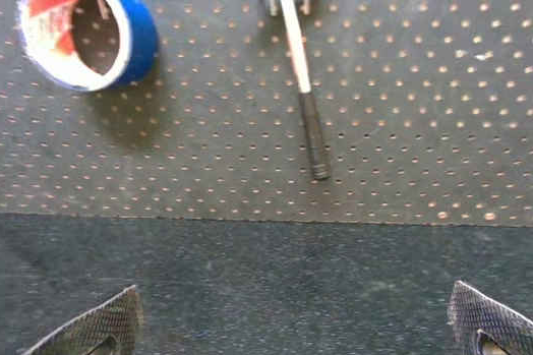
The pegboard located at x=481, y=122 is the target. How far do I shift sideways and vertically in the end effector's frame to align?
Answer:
17.7 centimetres right, 2.5 centimetres down.
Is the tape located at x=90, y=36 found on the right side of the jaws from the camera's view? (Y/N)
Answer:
N.
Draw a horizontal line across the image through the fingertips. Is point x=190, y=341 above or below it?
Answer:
Below.
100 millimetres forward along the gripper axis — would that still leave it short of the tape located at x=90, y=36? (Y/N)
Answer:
Y.
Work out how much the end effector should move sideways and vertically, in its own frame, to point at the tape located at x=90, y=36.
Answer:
20.0 centimetres left, 5.1 centimetres up.
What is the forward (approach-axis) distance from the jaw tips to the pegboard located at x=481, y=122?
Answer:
24.6 centimetres.
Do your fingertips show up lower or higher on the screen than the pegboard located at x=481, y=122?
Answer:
Lower.
